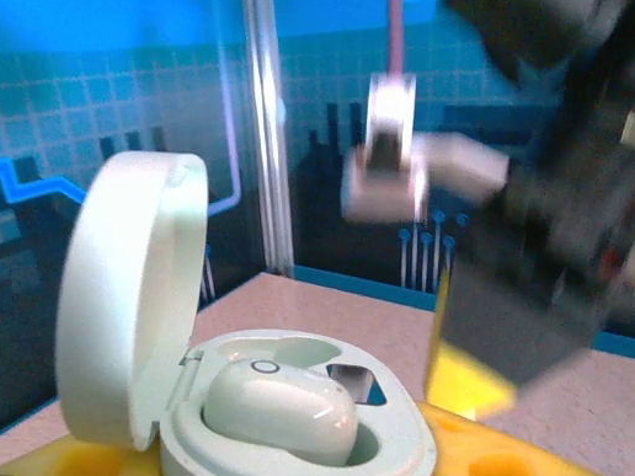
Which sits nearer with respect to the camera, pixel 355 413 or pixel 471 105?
pixel 355 413

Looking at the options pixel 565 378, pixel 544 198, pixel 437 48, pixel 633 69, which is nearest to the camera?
pixel 544 198

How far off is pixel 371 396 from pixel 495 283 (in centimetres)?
13.4

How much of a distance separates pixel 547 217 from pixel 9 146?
1.811 ft

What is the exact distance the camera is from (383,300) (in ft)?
2.532

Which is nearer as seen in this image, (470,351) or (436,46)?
(470,351)

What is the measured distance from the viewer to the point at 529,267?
194 mm

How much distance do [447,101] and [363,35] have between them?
0.529 ft

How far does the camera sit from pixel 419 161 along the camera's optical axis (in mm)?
218

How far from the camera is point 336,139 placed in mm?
806

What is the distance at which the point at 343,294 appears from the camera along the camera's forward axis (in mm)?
802

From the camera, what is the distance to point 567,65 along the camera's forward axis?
226 millimetres

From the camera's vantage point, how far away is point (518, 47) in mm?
208

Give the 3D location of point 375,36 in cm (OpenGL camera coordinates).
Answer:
(8.5, 29.4, -71.5)

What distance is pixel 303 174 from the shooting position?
867 millimetres

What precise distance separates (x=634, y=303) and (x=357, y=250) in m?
0.684

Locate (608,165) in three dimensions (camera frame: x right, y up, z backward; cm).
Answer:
(11.4, 2.8, -19.5)
